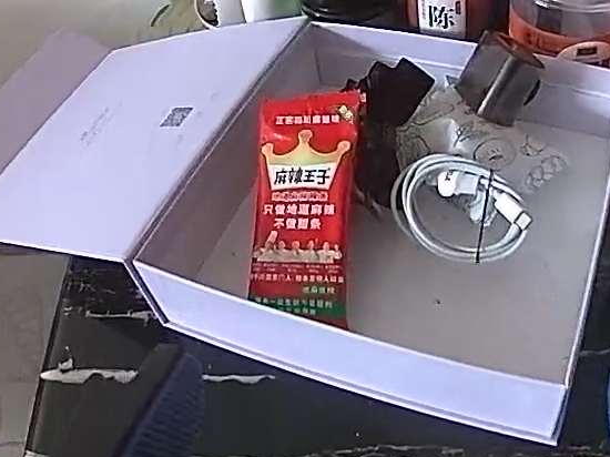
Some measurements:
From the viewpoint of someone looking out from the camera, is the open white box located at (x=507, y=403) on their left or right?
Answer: right
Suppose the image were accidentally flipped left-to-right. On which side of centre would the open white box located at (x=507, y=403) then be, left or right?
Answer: left
